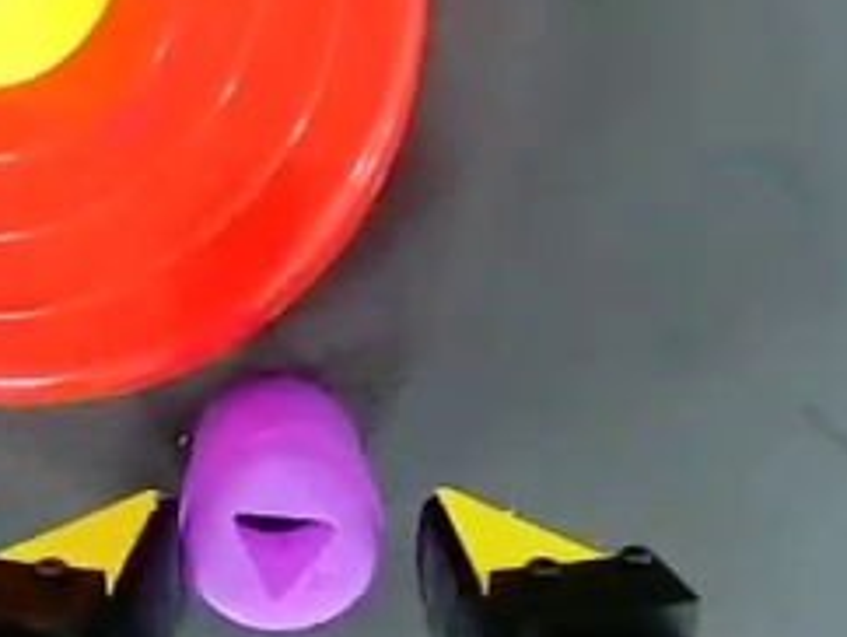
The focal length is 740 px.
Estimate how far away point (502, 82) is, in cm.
16.1
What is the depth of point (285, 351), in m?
0.16
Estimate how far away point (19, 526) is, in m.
0.15
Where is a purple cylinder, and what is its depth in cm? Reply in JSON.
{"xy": [278, 512], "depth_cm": 10.2}
